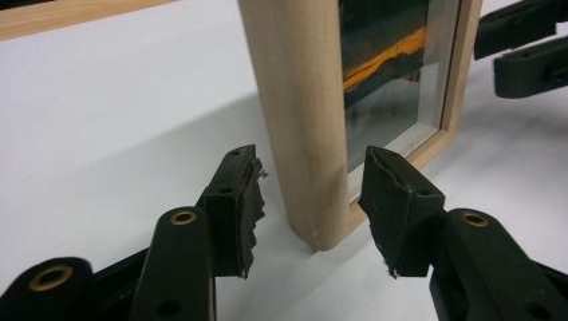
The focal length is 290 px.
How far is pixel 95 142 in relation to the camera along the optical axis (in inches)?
6.91

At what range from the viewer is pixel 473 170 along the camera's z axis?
0.189 meters

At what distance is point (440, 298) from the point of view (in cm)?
7.0

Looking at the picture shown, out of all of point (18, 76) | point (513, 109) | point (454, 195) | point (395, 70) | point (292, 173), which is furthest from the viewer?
point (513, 109)

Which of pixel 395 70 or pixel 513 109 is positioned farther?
pixel 513 109

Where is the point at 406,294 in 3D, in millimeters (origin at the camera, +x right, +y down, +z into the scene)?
(58, 64, 138)

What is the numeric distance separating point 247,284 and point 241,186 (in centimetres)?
7.4

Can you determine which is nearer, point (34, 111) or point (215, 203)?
point (215, 203)

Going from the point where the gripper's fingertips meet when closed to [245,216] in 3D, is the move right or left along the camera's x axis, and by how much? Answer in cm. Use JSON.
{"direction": "left", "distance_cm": 2.0}

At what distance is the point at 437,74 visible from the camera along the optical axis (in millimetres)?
164

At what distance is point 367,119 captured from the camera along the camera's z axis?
0.480ft

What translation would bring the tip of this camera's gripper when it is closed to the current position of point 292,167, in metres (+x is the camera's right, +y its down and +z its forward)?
(-0.006, -0.005, 0.000)

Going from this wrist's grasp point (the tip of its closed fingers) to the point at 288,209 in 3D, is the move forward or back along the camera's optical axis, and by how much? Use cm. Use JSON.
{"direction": "forward", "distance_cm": 2.8}

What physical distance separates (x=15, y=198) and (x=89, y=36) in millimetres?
154

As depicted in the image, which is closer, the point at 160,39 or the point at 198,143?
the point at 198,143

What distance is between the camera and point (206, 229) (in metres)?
0.068

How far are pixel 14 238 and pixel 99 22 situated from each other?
0.655 ft

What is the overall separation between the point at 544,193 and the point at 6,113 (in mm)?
345

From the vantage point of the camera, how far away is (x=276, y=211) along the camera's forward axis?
15.8 cm

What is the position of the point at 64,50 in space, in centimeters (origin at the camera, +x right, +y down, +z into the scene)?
(-17.1, -8.7, 22.5)

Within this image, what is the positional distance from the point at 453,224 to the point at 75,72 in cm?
25.3

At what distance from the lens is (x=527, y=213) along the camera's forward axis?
0.567ft

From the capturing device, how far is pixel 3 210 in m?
0.145

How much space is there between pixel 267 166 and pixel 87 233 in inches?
3.87

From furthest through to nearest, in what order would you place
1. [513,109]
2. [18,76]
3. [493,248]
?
1. [513,109]
2. [18,76]
3. [493,248]

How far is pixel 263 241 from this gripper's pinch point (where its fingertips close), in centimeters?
5.2

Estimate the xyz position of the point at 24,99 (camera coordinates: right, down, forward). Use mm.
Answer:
(-172, -41, 191)
